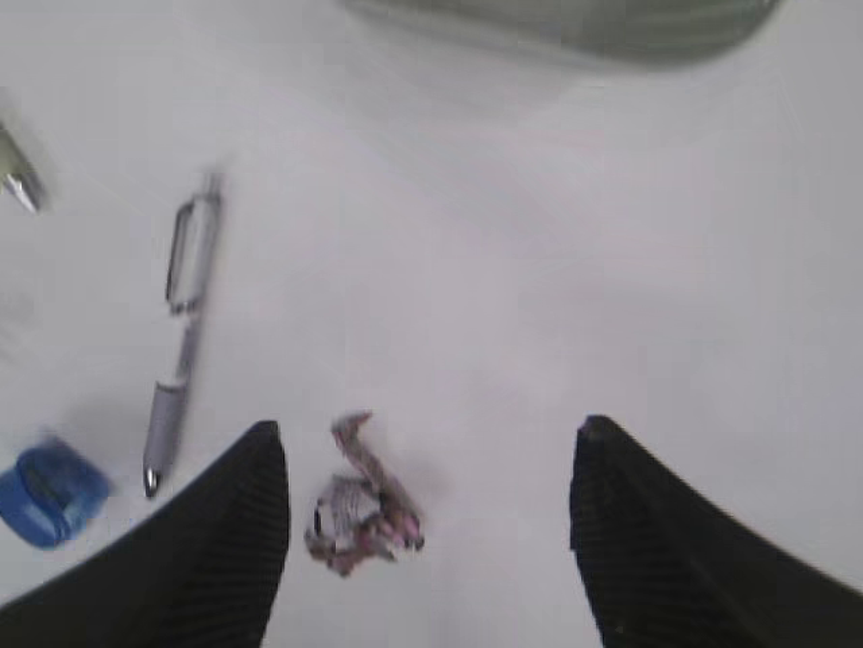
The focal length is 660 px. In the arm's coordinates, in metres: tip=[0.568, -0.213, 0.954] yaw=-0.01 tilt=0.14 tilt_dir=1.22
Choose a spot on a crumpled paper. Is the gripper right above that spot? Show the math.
Crumpled paper: pixel (358, 506)
Where the gripper would land: (402, 243)
Error right in the image ≈ -0.022 m
Error up in the image ≈ -0.110 m
Image right, in the arm's axes = (cos(yaw), sin(yaw)) = (cos(-0.01), sin(-0.01)) = (1.000, -0.010)
Image up, in the arm's axes = (-sin(yaw), cos(yaw)) = (0.010, 1.000)
Move = error right × image right + error up × image up = -0.022 × (1.000, -0.010) + (-0.110) × (0.010, 1.000) = (-0.023, -0.110) m
New position = tip + move = (0.568, -0.213) + (-0.023, -0.110) = (0.545, -0.323) m
Distance to move = √((-0.023)² + (-0.110)²) = 0.112 m
Lined up (within 0.02 m)? 0.112 ≥ 0.02, so no
